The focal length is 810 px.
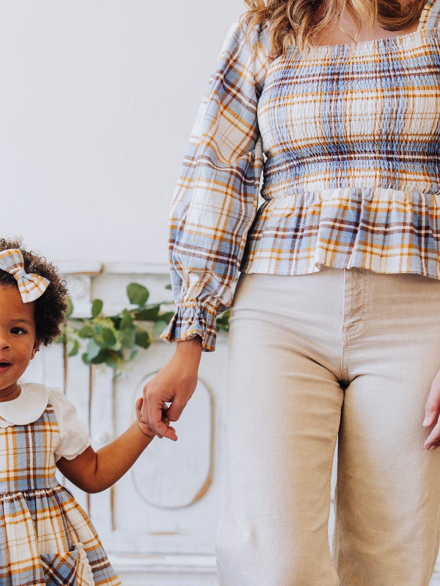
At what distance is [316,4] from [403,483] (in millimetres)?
748

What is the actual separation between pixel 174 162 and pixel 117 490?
108 centimetres

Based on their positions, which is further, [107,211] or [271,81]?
[107,211]

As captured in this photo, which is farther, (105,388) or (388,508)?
(105,388)

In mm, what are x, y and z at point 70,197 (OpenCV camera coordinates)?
(-486, -311, 2605)

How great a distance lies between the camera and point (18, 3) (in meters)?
2.58

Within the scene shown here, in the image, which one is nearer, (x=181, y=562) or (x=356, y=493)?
(x=356, y=493)

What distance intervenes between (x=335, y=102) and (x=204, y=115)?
0.22 metres

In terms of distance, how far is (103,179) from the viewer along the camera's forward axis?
8.56ft

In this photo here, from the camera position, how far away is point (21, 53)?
8.49 feet

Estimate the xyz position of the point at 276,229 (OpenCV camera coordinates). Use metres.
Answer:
(0.08, -0.09, 1.21)

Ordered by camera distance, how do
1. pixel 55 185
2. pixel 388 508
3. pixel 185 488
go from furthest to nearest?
pixel 55 185
pixel 185 488
pixel 388 508

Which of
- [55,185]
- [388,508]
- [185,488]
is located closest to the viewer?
[388,508]

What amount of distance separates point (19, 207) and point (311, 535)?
1.79 meters

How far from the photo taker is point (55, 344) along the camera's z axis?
2124 millimetres

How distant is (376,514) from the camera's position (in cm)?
114

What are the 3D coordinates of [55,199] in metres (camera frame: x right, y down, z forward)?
(-0.54, -0.31, 2.60)

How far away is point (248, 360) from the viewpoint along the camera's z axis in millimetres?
1198

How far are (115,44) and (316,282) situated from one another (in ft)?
5.64

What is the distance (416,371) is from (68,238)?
66.6 inches

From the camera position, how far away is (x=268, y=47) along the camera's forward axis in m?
1.29

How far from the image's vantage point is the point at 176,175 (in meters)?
2.60

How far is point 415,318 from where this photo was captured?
1138 millimetres
